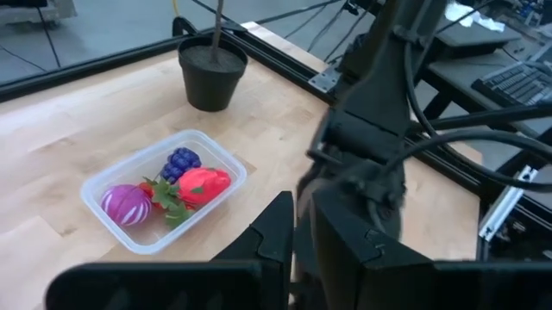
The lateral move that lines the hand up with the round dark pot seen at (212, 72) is 12 centimetres left.
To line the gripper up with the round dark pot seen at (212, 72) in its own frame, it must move 3 centimetres up.
